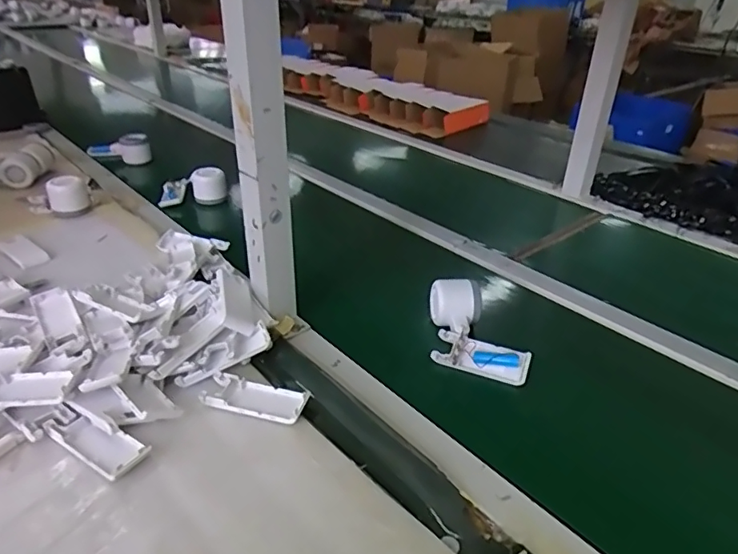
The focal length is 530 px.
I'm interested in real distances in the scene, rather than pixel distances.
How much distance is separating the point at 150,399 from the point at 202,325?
9.7cm

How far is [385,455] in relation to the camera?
0.483m

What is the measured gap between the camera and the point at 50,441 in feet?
1.566

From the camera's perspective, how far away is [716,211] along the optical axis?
96.8cm

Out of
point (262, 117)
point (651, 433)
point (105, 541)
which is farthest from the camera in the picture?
point (651, 433)

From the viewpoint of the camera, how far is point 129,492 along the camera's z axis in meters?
0.445

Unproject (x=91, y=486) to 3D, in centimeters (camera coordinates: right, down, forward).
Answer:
(-23.2, 17.5, 44.4)

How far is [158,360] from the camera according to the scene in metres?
0.522

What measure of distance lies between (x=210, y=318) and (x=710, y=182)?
3.267 ft

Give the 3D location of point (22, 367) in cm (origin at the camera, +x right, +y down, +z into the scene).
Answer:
(-33.4, 8.8, 51.2)

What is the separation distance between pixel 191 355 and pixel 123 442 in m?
0.105

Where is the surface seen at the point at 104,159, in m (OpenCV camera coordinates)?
(-0.563, -0.250, 1.131)

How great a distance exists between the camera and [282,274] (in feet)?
2.077

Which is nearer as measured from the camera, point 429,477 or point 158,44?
point 429,477

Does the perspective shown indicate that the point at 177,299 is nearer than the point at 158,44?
Yes

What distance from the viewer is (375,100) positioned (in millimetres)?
1520

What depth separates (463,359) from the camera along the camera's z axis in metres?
0.597

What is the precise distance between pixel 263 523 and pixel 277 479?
0.132 ft

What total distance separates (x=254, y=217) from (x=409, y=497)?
0.325 m

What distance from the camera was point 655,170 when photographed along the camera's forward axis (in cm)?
111.7

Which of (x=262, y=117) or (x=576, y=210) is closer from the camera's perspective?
(x=262, y=117)

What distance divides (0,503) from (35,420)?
0.258 feet

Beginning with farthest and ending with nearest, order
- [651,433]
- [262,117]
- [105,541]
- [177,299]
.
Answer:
[651,433] → [177,299] → [262,117] → [105,541]
